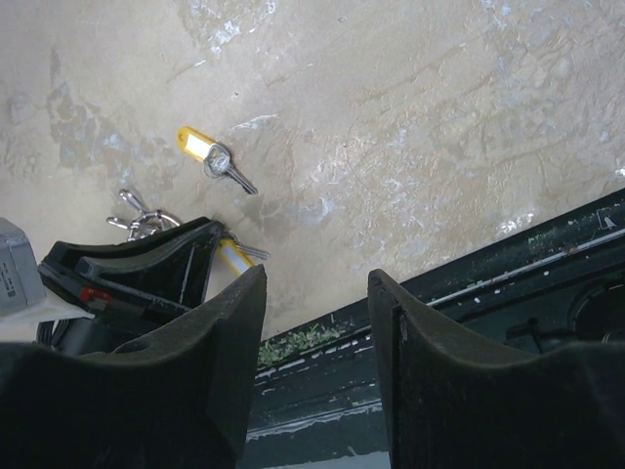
more distant: the surface at x=194, y=362 or the surface at x=393, y=27 = surface at x=393, y=27
distance camera to the surface at x=57, y=231 (cm) = 45.4
depth reading for the surface at x=269, y=56 (cm) = 27.3
